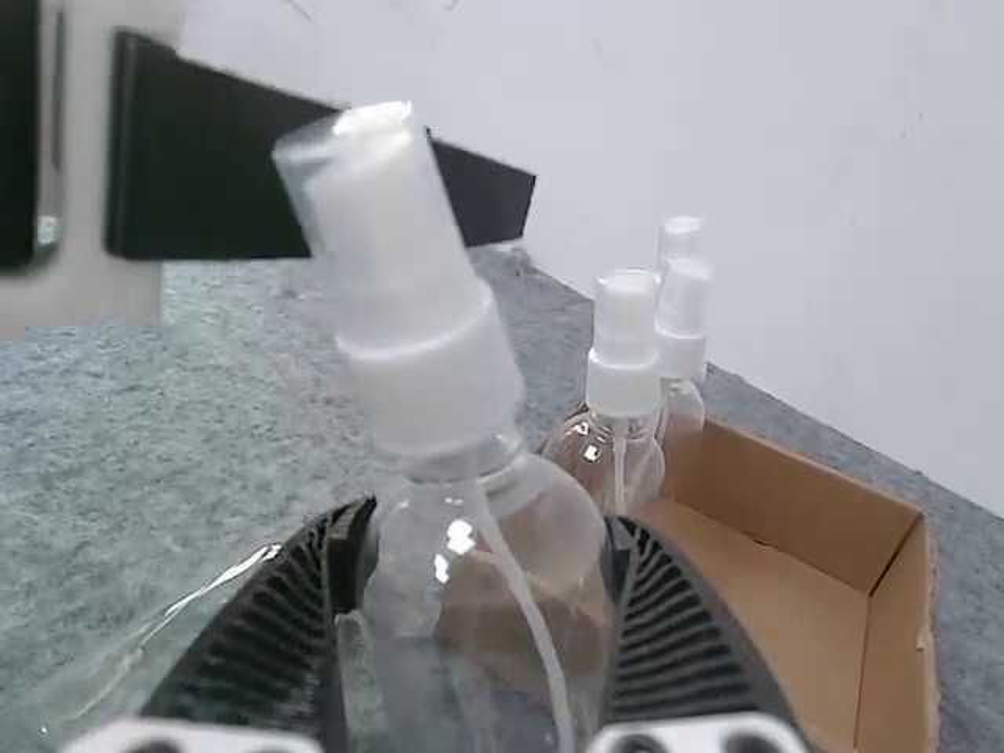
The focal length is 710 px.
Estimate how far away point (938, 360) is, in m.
0.42
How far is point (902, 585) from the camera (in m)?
0.29
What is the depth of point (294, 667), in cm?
9.0
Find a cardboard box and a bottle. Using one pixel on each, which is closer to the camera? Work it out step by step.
Cardboard box: at (818, 557), depth ≈ 33.3 cm
Bottle: at (487, 604), depth ≈ 10.9 cm
Compare the depths: 10.9 < 33.3
Closer: bottle
